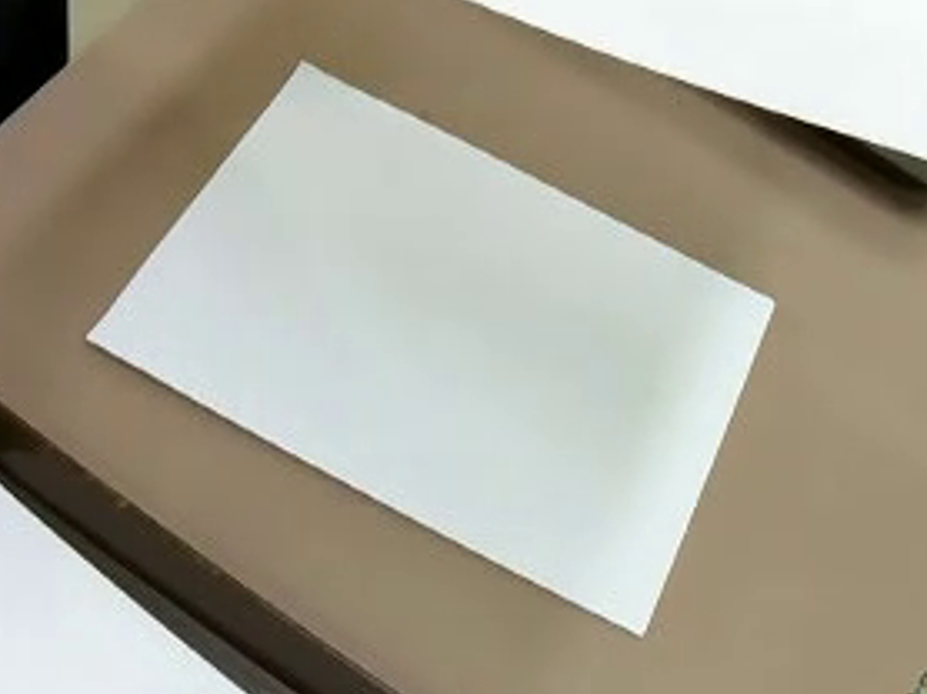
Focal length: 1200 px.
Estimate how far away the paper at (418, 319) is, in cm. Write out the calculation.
True size ≈ 29.8 cm
Edge pixels: (193, 203), (708, 470)
Apparent size = √((708 - 193)² + (470 - 203)²) = 580 px
Distance from the camera = focal length × true size / apparent size = 1200 × 29.8 / 580 = 61.7 cm
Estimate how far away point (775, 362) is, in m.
0.648
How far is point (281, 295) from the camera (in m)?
0.584
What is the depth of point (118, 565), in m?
0.498
